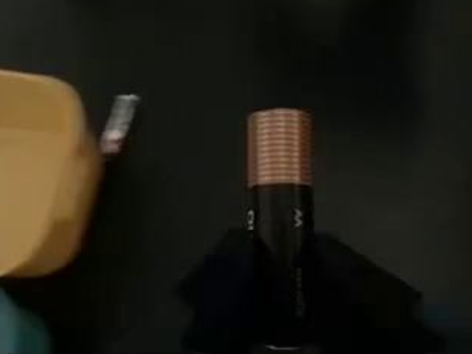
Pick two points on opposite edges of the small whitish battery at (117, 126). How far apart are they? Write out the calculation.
Actual size ≈ 4.2 cm
Endpoints: (107, 157), (129, 93)
Size in pixels = √((129 - 107)² + (157 - 93)²) = 68 px
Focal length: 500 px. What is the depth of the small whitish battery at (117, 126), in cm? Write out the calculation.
Distance = focal length · actual size / size in pixels = 500 · 4.2 / 68 = 30.9 cm
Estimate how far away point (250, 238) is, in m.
0.101
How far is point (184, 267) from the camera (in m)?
0.276
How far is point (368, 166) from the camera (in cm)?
28.5
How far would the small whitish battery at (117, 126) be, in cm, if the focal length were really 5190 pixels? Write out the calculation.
Distance = focal length · actual size / size in pixels = 5190 · 4.2 / 68 = 320.6 cm
